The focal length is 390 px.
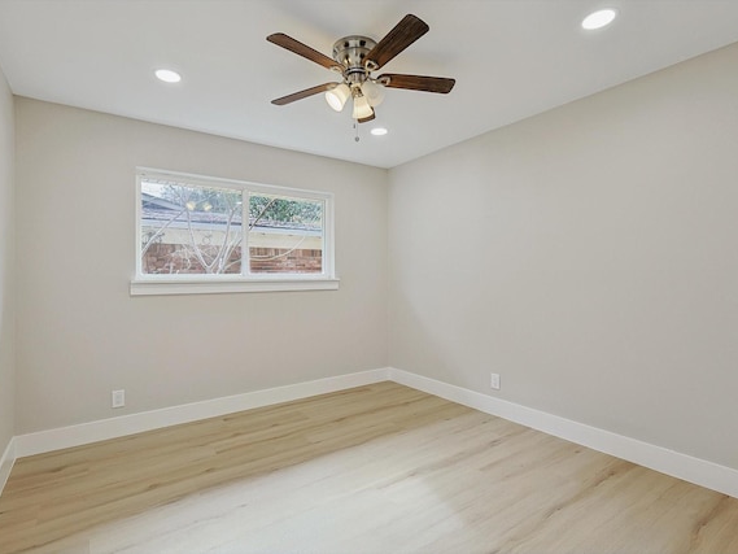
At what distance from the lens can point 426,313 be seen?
4121 mm

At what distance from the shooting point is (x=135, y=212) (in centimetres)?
303

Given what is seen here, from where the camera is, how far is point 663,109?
2.47m

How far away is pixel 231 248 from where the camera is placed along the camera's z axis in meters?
3.61

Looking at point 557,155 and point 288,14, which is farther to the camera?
point 557,155

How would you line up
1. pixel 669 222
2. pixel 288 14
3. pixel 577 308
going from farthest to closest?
pixel 577 308 > pixel 669 222 > pixel 288 14

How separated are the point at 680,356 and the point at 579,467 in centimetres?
91

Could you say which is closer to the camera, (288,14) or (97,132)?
(288,14)

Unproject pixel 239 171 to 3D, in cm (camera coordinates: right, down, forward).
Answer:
(-119, -96, 355)

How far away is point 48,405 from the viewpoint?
2698 millimetres

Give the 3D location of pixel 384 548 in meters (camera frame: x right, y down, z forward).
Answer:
(0.07, 1.23, 1.78)

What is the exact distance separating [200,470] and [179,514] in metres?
0.46

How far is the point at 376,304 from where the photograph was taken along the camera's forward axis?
4518 mm

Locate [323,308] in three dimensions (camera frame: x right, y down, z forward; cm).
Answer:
(-48, 32, 408)

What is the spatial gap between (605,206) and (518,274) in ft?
2.64

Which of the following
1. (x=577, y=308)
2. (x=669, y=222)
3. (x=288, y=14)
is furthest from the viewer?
(x=577, y=308)

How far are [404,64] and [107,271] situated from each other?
2.57 m

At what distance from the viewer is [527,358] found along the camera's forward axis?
3.22 metres

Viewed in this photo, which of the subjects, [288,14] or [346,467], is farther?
[346,467]

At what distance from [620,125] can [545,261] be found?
1028 mm

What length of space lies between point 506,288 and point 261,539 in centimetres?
253

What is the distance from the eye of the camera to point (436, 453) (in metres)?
2.73

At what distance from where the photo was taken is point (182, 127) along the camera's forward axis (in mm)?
3220
